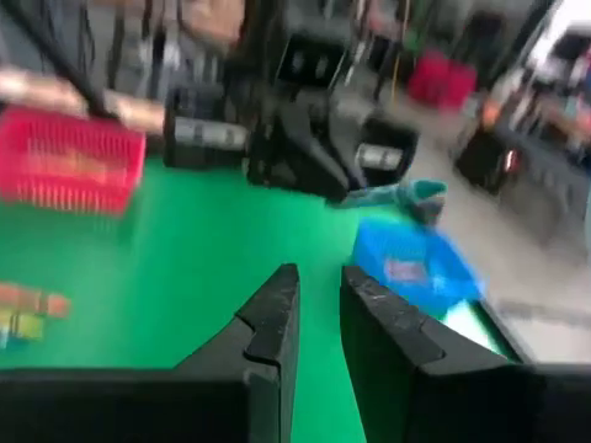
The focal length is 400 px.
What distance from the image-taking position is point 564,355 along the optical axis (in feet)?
6.71

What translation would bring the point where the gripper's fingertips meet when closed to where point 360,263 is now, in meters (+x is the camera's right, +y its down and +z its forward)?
(0.076, 0.038, 0.418)

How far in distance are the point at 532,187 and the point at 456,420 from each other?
4165 millimetres

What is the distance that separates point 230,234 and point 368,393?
442mm

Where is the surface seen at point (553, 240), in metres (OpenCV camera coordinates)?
(2.056, 0.152, 3.214)

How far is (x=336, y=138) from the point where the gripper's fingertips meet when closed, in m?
0.16

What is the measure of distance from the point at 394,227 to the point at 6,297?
1.462 feet

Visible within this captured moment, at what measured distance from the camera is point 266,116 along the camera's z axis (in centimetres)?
24.7

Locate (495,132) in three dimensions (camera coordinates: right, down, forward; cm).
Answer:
(168.1, -75.1, 337.8)

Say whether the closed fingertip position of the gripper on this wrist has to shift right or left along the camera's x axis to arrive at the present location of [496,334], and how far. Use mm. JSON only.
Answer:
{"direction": "right", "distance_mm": 260}

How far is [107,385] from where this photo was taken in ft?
0.11

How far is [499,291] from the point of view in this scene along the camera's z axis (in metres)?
2.31

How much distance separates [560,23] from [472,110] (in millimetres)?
1486

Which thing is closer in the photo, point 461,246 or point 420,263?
point 420,263

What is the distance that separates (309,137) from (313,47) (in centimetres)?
6.9

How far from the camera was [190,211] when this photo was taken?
1.708 ft

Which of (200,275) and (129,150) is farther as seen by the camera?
(129,150)

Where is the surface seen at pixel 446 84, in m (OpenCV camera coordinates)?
(1.830, -1.669, 4.869)

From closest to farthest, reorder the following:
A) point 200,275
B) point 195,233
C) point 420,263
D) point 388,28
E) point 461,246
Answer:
point 200,275, point 195,233, point 420,263, point 461,246, point 388,28

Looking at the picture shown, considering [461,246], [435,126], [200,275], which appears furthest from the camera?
[435,126]

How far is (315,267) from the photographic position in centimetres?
52.2

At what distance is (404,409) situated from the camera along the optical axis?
66 millimetres

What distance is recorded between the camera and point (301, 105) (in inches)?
10.17

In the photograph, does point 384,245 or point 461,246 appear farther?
point 461,246

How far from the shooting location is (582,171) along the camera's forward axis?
3.06m

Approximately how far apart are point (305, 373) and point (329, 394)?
0.094 feet

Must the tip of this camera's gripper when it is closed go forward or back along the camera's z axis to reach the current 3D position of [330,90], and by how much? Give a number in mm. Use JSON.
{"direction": "forward", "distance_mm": 181}
